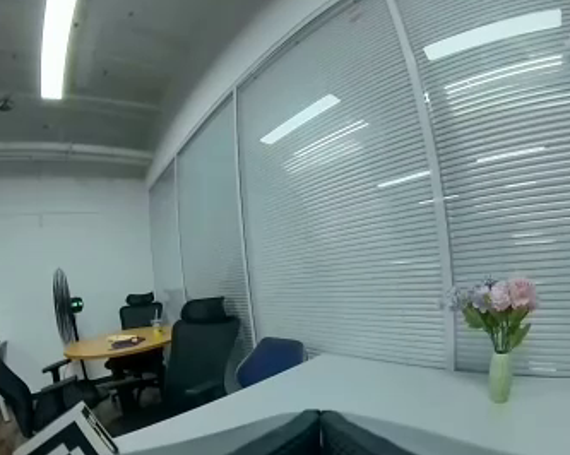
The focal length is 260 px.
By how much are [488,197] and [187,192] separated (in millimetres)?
2199

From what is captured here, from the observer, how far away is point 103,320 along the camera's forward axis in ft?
8.92

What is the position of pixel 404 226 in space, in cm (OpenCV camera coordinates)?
(40.8, -1.4, 83.5)

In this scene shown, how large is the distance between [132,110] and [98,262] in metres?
1.93

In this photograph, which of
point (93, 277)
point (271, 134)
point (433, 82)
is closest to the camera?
point (433, 82)

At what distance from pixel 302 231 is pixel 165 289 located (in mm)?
2246

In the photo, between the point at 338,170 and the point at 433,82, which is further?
the point at 338,170

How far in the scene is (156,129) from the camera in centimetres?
318.4

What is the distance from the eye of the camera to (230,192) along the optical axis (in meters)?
1.71

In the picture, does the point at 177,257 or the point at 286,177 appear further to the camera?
the point at 177,257

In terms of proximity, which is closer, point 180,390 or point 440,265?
point 440,265

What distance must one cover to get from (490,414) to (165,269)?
299.2 cm

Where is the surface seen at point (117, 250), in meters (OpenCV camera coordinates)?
(-2.105, 0.211, 3.029)

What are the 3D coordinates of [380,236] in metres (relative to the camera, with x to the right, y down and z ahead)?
(0.345, 0.026, 0.900)

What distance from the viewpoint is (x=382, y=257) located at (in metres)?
0.89

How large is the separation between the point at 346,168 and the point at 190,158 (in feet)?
5.47

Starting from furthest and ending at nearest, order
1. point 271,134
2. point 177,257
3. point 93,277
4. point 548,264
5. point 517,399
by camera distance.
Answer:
point 93,277
point 177,257
point 271,134
point 548,264
point 517,399

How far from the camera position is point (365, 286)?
930mm

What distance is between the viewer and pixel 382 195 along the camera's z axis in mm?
910

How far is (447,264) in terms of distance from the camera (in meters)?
0.70

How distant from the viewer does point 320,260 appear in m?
1.11

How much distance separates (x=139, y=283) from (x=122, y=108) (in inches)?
85.90

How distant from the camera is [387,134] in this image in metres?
0.91
